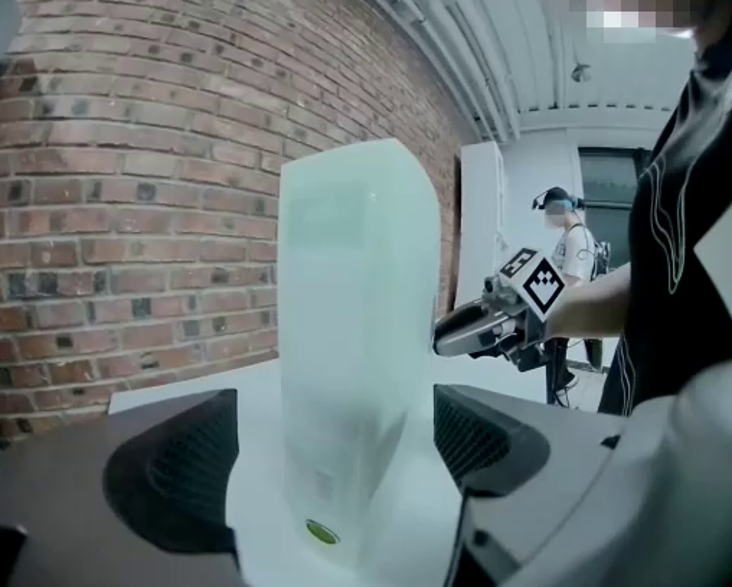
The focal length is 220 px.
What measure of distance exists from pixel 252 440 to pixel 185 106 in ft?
2.268

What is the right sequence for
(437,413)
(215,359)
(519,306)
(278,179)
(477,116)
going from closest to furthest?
(437,413), (519,306), (215,359), (278,179), (477,116)

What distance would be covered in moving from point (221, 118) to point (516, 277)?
0.669 m

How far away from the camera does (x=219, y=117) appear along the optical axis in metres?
0.357

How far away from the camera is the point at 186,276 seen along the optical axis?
1.253 feet

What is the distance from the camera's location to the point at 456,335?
0.279 meters

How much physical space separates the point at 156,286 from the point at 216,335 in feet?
0.589

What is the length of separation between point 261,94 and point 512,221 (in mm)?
2662

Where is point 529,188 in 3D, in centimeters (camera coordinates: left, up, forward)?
(-189.6, 117.1, 204.8)

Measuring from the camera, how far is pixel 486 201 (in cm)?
137.7

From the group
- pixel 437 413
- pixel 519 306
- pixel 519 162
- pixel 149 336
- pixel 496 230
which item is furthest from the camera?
pixel 519 162

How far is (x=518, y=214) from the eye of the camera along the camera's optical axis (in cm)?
215.2

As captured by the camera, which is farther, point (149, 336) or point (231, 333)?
point (231, 333)

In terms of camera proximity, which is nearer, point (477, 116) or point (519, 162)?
point (477, 116)

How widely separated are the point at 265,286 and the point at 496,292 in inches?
20.19

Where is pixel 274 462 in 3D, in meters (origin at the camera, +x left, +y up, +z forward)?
(0.125, -0.245, 0.254)

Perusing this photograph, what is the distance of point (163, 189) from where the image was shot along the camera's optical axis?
311 millimetres

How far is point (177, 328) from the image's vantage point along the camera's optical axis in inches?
14.90

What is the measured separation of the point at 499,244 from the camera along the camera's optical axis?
1.490 m

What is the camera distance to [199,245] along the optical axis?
0.395 metres

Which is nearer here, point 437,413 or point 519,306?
point 437,413

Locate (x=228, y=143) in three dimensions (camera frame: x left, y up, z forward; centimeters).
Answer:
(32.1, 35.7, 39.1)

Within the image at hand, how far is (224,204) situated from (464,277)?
1.539 m
